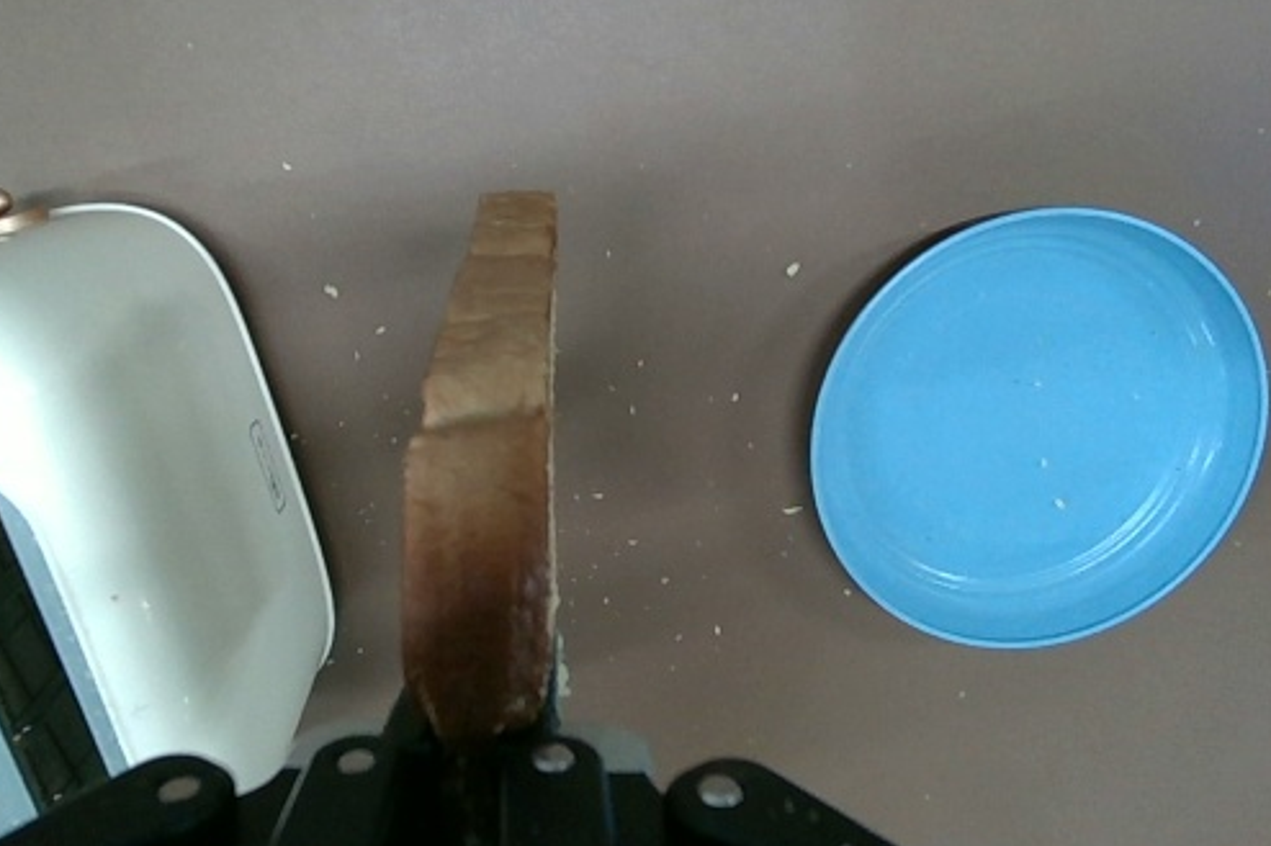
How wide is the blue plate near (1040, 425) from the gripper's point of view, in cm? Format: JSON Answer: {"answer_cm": 19.8}
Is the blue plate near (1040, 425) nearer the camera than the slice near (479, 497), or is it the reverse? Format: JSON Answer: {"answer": "slice"}
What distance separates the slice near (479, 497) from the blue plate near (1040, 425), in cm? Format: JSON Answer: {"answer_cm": 38.9}
